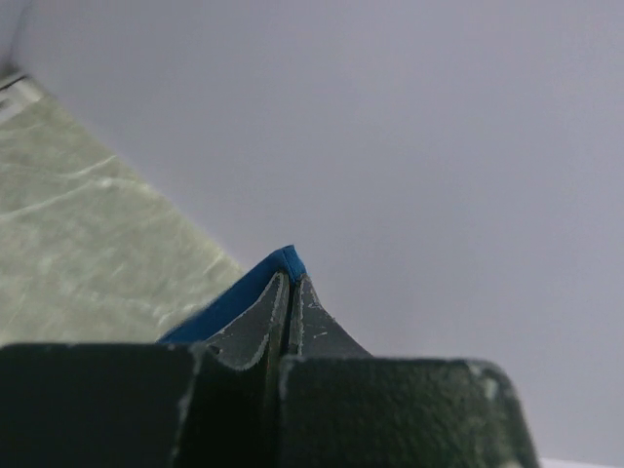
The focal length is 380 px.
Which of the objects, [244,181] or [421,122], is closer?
[421,122]

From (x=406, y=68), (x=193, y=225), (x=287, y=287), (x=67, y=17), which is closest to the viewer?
(x=287, y=287)

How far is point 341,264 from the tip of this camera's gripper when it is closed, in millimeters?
442

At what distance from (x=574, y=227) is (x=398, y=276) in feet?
0.757

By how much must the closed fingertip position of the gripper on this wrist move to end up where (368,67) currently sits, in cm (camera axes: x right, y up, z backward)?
(6.0, 17.7, -20.9)

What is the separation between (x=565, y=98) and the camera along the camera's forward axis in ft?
1.042

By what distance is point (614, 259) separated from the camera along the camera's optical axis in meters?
0.411

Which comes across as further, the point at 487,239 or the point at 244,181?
the point at 244,181

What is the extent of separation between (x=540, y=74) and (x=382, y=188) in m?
0.193

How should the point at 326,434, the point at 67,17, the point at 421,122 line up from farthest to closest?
the point at 67,17 > the point at 421,122 > the point at 326,434

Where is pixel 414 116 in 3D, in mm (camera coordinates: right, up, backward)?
(103, 118, -376)

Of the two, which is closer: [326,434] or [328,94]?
[326,434]

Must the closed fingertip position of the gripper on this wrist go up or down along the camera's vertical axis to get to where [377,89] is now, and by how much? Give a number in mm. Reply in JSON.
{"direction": "up", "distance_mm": 161}

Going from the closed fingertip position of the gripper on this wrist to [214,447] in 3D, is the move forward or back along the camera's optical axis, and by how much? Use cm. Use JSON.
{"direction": "back", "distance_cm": 10.5}

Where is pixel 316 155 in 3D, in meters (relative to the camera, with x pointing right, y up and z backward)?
(0.007, 0.096, -0.455)

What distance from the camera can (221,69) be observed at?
1.367 feet

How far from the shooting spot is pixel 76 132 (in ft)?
1.802

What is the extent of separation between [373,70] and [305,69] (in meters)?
0.070

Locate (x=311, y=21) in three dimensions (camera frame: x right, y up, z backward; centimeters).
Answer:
(0.1, 19.6, -34.6)

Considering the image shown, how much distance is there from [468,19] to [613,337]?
45.1cm

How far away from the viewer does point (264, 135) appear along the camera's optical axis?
461mm

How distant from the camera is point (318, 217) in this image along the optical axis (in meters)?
0.532

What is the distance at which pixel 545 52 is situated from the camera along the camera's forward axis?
11.79 inches

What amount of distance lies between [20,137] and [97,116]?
0.320 feet

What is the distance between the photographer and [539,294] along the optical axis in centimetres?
48.6

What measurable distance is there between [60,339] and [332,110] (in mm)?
429

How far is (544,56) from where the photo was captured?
301 millimetres
